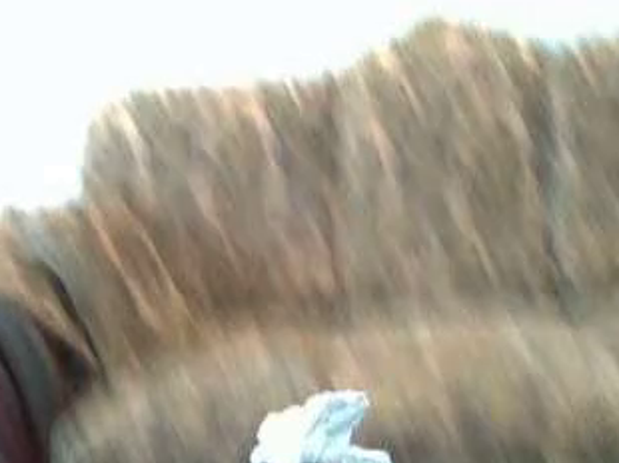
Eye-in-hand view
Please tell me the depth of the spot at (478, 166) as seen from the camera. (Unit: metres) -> About 1.5 m.
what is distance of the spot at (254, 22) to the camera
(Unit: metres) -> The spot at (254, 22) sits about 1.8 m away.
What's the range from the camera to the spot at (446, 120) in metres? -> The spot at (446, 120) sits about 1.5 m away.
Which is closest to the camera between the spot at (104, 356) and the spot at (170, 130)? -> Closer: the spot at (104, 356)
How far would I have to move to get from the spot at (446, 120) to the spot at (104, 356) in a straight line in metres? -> 0.8 m or so.
